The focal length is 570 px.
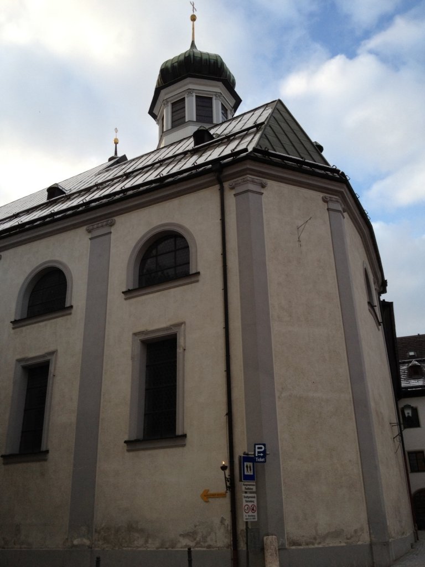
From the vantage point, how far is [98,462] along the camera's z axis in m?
12.3

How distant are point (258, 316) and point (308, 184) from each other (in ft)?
13.0

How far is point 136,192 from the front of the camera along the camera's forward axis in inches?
578

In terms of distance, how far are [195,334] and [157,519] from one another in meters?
3.82

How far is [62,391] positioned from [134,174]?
23.9ft

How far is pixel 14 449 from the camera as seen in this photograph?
13.9 meters

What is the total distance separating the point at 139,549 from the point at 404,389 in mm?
19434

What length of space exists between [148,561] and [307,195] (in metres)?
8.85

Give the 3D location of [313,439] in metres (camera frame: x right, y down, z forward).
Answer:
(2.00, 3.09, 11.25)

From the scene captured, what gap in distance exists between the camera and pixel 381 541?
10.7m

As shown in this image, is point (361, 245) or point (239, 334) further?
point (361, 245)

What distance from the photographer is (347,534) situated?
10656 mm

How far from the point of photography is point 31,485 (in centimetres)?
1299

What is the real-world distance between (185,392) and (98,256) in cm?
476

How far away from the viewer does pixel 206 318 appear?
40.8 ft

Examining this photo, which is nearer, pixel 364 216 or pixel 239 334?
pixel 239 334

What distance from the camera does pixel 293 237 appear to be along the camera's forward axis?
43.5 ft

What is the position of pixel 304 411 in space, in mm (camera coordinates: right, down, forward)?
(1852, 2575, 11430)

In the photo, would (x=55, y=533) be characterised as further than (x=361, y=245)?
No

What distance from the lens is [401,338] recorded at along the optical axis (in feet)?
114

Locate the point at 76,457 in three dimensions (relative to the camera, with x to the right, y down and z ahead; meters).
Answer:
(-3.02, 3.86, 12.60)
